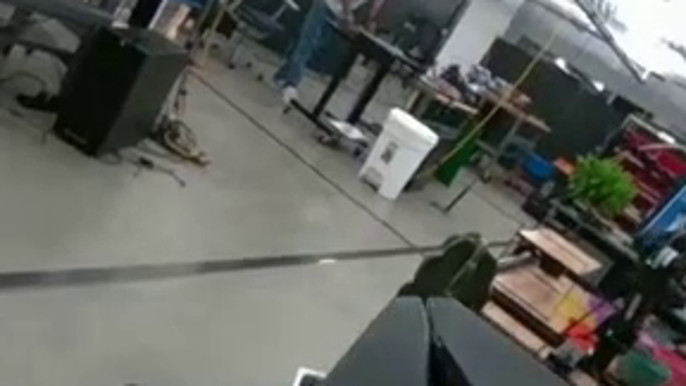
Say the depth of point (518, 368). (Unit: centimetres) around 8 cm
Compare point (279, 101) with point (146, 48): which one is closer to the camera? point (146, 48)
Along the viewing direction, how far away is point (589, 70) in centimetres? around 558 cm
Which has the larger distance to the camera, point (422, 39) or point (75, 320)? point (422, 39)
How far off is point (46, 48) from whoever took this picture in centimetres? around 432 cm
how far apart point (589, 70) and point (422, 39)
(Unit: centimetres) around 127 cm
